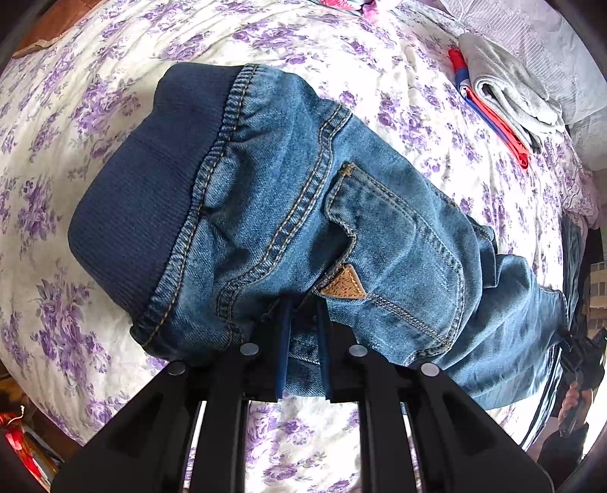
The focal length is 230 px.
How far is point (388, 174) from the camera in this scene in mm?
120

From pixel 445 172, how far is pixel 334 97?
0.409ft

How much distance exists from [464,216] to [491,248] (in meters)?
0.063

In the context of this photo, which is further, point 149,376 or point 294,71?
point 294,71

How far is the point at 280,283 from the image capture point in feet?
0.328

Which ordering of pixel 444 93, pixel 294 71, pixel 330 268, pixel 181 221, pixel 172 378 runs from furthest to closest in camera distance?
pixel 444 93 → pixel 294 71 → pixel 330 268 → pixel 181 221 → pixel 172 378

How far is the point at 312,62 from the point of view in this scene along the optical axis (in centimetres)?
15.1

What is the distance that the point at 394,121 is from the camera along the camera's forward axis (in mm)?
174

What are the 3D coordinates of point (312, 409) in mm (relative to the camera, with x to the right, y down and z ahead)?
(7, 100, 121)

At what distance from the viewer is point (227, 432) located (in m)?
0.040

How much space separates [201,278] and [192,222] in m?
0.021

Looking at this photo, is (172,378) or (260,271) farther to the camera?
(260,271)

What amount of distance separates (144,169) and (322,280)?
0.298 feet

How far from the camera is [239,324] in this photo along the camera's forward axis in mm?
96

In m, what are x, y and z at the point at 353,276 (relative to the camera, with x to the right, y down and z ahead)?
(0.025, 0.013, 0.107)

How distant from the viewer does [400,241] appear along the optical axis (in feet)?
0.370

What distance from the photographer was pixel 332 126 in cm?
10.2
